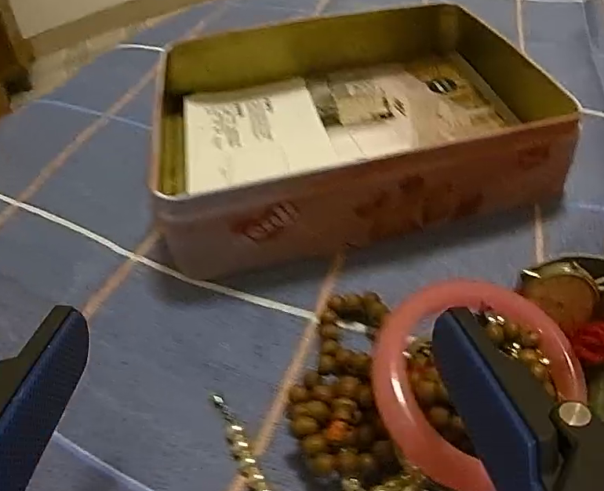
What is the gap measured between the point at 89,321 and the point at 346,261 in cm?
11.5

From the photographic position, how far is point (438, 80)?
30.4cm

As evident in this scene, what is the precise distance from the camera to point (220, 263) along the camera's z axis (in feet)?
0.682

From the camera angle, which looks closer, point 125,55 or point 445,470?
point 445,470

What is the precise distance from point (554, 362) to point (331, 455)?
8.2 cm

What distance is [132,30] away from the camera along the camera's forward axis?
1.964m

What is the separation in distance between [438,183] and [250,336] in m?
0.100

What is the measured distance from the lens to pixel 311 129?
279mm

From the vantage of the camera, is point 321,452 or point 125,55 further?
point 125,55

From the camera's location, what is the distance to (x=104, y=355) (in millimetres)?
181

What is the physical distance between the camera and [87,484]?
140mm

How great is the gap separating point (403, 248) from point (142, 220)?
0.129 m

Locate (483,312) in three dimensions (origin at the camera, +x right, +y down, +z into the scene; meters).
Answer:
(0.065, 0.025, 0.163)

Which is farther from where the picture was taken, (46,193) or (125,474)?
(46,193)

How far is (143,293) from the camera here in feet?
0.675

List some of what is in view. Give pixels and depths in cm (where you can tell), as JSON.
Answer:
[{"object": "pink bangle", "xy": [394, 385]}, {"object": "pink tin box", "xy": [354, 123], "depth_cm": 28.0}]

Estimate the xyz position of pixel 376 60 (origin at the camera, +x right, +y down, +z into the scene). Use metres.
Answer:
(0.054, -0.127, 0.318)

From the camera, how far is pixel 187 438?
0.516ft
